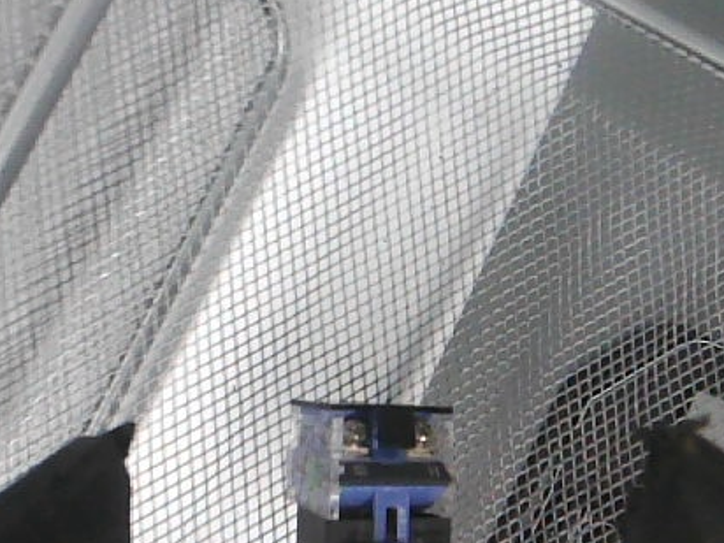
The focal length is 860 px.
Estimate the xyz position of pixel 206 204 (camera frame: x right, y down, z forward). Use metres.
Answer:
(-0.056, -0.024, 0.315)

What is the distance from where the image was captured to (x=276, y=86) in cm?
32.0

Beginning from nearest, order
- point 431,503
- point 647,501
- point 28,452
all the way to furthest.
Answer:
point 647,501 → point 431,503 → point 28,452

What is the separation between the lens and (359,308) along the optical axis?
0.32m

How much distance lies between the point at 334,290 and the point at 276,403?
46 mm

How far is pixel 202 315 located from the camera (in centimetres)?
31.2

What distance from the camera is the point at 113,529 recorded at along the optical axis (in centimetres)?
10.2

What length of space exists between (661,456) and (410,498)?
0.10 metres

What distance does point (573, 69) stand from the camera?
12.88 inches

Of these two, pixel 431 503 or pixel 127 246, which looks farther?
pixel 127 246

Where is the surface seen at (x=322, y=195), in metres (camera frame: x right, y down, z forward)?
(-0.015, -0.028, 0.318)

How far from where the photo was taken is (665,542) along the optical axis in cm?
10.1

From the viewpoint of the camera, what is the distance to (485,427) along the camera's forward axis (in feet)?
1.00

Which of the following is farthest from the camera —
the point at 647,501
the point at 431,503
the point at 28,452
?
the point at 28,452

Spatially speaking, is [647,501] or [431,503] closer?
[647,501]

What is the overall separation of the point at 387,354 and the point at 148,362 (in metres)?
0.09

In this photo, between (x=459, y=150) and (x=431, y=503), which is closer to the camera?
(x=431, y=503)

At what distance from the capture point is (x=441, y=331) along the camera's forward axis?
1.037 ft

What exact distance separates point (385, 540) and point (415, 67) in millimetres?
191

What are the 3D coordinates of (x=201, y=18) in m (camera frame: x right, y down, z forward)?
(-0.059, -0.092, 0.319)

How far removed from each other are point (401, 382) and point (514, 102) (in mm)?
113

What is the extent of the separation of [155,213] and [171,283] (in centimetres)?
2.6

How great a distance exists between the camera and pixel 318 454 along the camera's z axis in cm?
20.3
